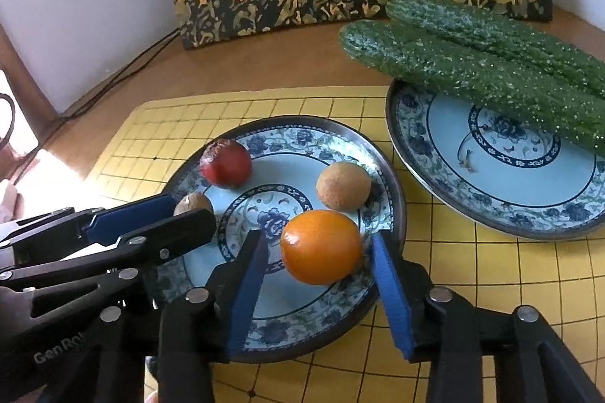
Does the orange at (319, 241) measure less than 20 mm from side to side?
no
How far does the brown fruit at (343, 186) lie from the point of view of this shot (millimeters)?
141 mm
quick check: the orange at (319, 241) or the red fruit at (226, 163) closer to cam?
the orange
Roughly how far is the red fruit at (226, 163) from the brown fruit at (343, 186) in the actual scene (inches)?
2.7 in
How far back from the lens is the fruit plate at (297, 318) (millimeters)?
122 mm
